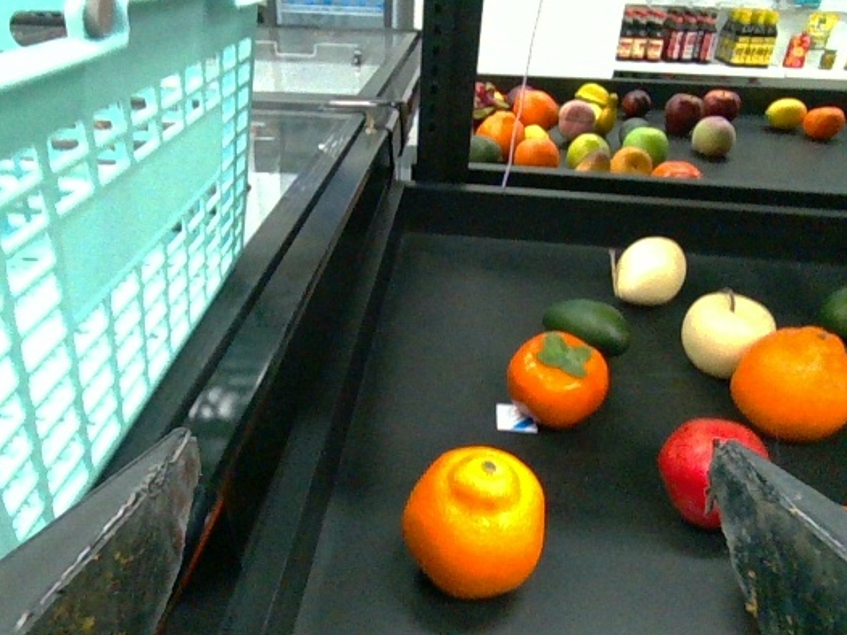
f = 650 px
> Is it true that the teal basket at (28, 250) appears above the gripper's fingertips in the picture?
Yes.
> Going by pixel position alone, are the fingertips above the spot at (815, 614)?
Yes.
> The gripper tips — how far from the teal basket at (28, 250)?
I estimate 6.9 in.
